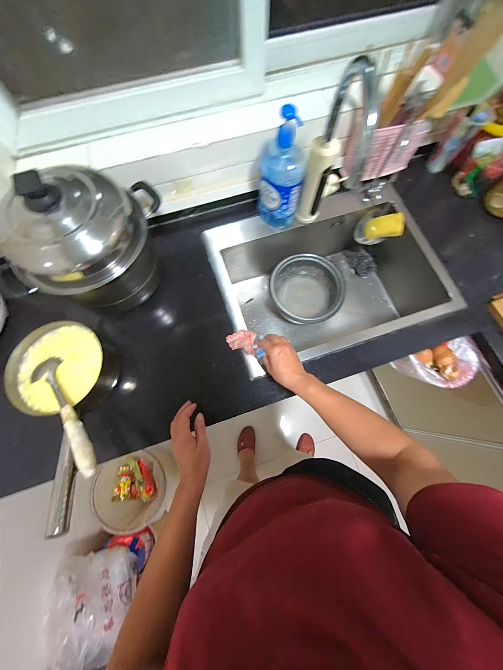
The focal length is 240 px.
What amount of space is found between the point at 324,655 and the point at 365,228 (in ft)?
2.699

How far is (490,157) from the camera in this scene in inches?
24.20

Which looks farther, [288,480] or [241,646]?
[288,480]

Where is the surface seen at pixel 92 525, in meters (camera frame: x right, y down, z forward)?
(-0.583, 0.696, 0.873)

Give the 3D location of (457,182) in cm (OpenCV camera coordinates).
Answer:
(59.9, -44.5, 69.5)

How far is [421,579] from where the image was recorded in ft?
0.587

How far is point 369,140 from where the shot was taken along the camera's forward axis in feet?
1.157

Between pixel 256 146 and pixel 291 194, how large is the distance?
6.52 inches

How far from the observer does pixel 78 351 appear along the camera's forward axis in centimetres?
52.1

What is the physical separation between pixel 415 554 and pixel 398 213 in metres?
0.761

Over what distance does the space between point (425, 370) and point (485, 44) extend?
66.2 centimetres

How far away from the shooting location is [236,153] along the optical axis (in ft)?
2.021

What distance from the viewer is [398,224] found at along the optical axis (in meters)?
0.671

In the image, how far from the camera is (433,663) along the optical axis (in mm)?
145

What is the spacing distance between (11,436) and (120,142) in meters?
0.839

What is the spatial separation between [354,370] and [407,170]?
67.8 cm

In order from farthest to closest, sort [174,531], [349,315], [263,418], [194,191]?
1. [263,418]
2. [349,315]
3. [194,191]
4. [174,531]

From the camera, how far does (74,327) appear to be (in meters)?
0.541

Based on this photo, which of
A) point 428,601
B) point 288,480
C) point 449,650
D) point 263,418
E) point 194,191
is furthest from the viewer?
point 263,418

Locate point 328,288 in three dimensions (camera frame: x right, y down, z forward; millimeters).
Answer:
(259, -156, 804)

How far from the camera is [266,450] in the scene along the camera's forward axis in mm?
1134

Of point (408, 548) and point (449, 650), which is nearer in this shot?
point (449, 650)

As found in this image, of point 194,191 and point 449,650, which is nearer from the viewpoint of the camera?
point 449,650
